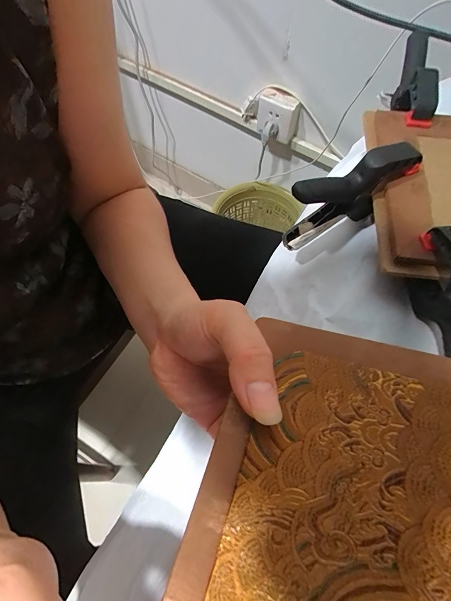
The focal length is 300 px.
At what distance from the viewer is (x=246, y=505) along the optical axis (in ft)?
0.401

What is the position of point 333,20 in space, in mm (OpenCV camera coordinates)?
(176, -457, 497)

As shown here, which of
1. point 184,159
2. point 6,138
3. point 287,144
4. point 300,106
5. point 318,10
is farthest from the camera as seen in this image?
point 184,159

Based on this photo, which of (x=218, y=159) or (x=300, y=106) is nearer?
(x=300, y=106)

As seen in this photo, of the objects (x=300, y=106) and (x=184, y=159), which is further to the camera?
(x=184, y=159)

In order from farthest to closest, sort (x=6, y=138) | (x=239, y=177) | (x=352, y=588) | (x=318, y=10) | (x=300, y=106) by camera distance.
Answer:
(x=239, y=177) > (x=300, y=106) > (x=318, y=10) > (x=6, y=138) > (x=352, y=588)

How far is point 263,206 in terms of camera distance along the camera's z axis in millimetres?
935

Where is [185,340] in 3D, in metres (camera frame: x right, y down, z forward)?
(-0.024, 0.023, 0.178)

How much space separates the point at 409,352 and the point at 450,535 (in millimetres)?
67

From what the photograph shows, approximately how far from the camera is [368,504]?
0.376 ft

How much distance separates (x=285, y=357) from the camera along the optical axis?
0.148 metres

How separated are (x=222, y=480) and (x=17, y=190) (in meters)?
0.222

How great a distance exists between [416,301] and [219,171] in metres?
0.941

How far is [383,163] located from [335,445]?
189 mm

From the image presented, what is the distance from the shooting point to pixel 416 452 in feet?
0.392

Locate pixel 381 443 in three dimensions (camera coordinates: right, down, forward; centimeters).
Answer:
(6.3, 5.8, 12.3)

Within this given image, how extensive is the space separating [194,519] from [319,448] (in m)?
0.059

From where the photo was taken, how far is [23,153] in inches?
7.88

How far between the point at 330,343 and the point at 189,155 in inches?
42.99

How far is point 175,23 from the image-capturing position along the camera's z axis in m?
0.727

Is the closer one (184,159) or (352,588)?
(352,588)

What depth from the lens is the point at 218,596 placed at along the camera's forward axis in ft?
0.360

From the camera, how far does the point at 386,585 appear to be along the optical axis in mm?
103
